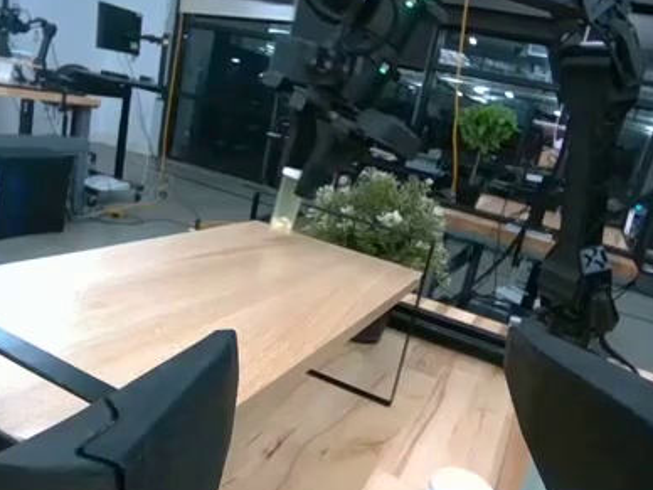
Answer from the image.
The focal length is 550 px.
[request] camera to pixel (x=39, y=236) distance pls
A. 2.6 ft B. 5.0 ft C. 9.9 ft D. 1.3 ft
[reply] C.
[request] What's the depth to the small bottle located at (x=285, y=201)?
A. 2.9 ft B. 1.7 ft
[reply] B.
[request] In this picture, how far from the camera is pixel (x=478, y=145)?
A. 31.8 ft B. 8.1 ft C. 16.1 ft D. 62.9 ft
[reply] B.
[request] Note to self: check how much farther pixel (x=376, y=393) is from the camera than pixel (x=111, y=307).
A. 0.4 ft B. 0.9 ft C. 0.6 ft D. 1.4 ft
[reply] B.
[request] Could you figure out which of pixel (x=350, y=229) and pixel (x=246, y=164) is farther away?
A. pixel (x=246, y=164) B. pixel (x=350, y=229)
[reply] A.
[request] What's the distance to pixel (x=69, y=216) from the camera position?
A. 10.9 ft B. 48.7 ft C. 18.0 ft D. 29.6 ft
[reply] A.
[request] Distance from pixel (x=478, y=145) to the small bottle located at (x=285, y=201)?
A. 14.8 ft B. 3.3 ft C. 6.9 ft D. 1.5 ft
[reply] C.
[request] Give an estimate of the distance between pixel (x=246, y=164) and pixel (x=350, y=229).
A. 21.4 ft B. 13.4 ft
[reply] B.
